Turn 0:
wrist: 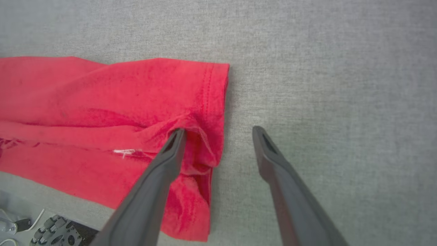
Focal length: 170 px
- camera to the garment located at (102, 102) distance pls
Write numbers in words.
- Fifteen centimetres.
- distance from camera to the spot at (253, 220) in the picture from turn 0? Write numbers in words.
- Twelve centimetres.
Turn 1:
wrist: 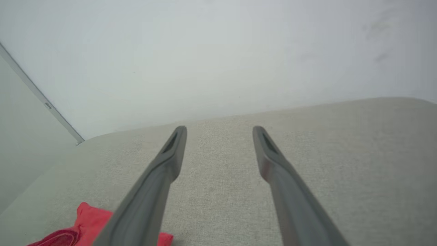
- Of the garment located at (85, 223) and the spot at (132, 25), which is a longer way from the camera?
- The spot at (132, 25).
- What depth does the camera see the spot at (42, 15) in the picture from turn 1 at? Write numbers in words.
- Sixty-two centimetres.
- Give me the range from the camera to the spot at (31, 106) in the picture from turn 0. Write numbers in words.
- Sixteen centimetres.
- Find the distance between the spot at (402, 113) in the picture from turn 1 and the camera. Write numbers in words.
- Twenty-nine centimetres.
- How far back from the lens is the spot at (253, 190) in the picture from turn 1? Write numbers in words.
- Twenty-five centimetres.
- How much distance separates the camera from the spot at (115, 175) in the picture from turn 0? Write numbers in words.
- Fifteen centimetres.
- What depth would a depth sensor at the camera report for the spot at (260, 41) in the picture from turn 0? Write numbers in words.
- Thirteen centimetres.
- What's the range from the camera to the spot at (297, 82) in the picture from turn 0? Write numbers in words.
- Twelve centimetres.
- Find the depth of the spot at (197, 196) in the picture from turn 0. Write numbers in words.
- Thirteen centimetres.
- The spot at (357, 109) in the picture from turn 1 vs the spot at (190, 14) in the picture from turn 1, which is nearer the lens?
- The spot at (357, 109) in the picture from turn 1.
